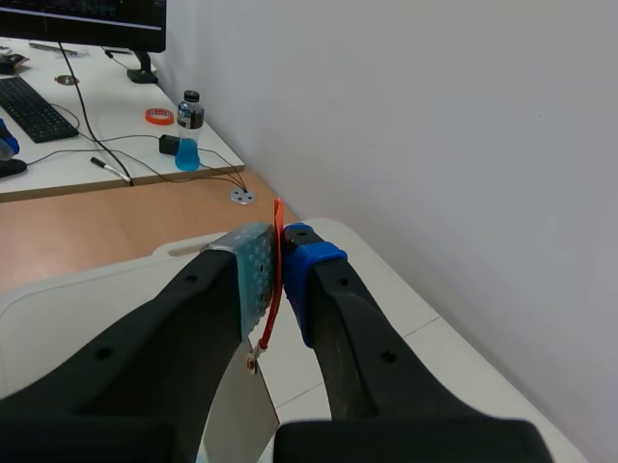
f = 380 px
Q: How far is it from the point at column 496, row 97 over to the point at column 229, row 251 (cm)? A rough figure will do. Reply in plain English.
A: Close to 61 cm.
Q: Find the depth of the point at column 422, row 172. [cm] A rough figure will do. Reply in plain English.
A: It's roughly 72 cm from the lens.
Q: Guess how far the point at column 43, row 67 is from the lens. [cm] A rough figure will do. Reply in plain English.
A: It's 137 cm away.
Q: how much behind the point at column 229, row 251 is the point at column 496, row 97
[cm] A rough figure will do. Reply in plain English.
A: That's about 49 cm.
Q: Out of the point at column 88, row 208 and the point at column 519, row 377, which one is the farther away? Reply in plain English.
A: The point at column 88, row 208, it's more distant.
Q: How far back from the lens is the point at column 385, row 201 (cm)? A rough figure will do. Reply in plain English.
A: 81 cm.
